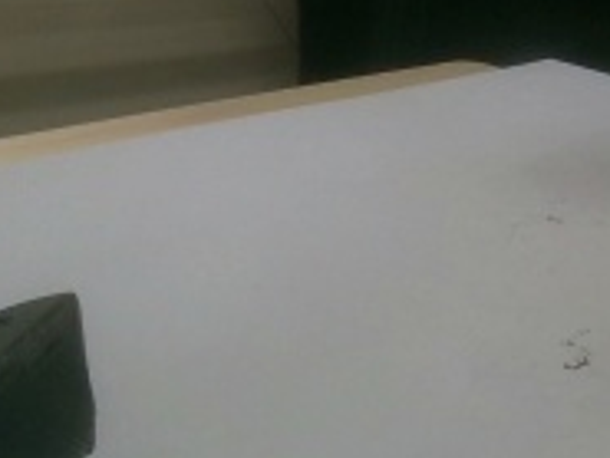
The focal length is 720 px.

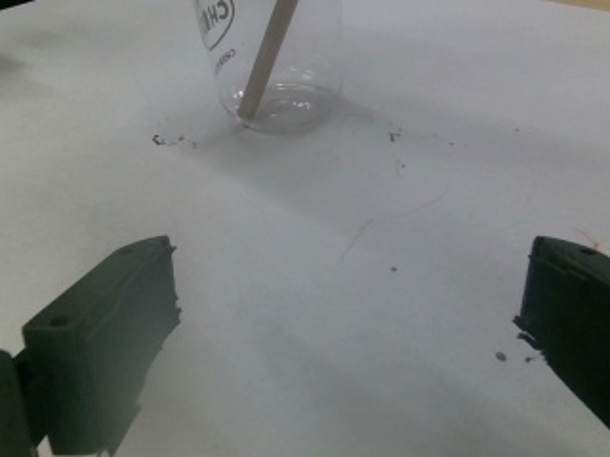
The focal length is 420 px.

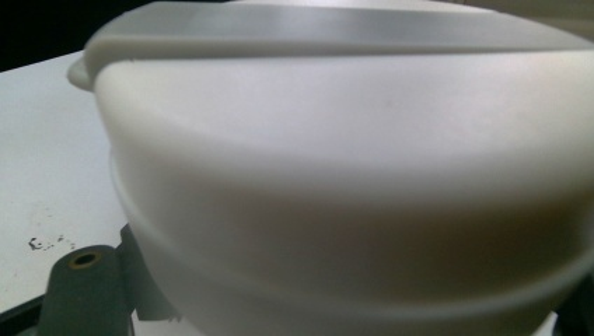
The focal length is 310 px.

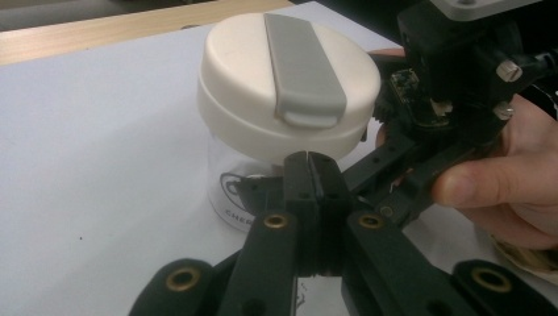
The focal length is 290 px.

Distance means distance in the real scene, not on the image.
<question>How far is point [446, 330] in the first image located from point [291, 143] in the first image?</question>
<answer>21.0 centimeters</answer>
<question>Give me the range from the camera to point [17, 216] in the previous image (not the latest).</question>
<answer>20.1 centimeters</answer>
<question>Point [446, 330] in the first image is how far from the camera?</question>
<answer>27.5 centimeters</answer>
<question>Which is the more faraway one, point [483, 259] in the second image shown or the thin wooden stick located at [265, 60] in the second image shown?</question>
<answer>The thin wooden stick located at [265, 60] in the second image shown</answer>
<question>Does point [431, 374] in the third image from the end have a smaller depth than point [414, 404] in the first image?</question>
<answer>Yep</answer>
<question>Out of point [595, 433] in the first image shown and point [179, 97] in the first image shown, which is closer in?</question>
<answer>Point [595, 433] in the first image shown</answer>
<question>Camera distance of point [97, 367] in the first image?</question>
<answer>25.0 centimeters</answer>
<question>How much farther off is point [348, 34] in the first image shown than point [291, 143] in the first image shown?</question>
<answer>103.2 centimeters</answer>
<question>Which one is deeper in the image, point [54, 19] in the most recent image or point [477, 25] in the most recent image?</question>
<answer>Point [54, 19] in the most recent image</answer>
